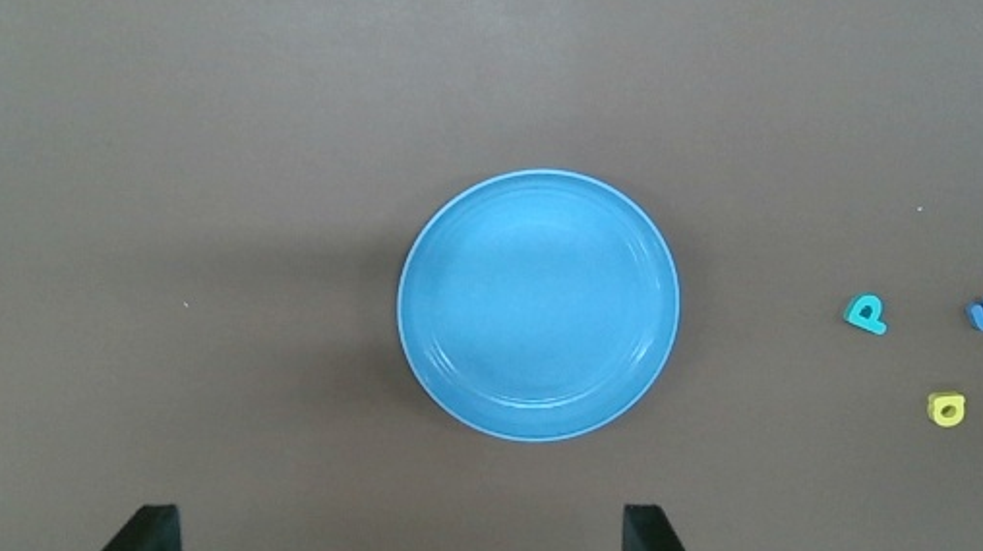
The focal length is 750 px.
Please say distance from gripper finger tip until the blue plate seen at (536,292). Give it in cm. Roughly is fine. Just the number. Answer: 38
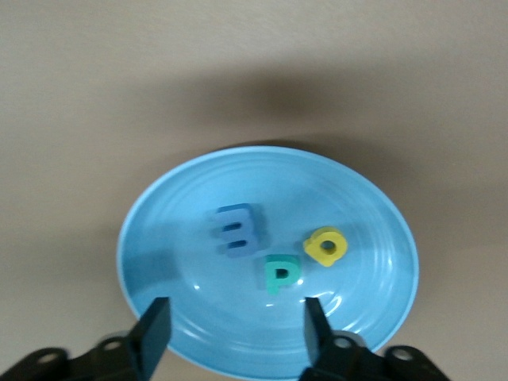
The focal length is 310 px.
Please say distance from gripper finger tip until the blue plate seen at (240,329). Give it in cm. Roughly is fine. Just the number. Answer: 9
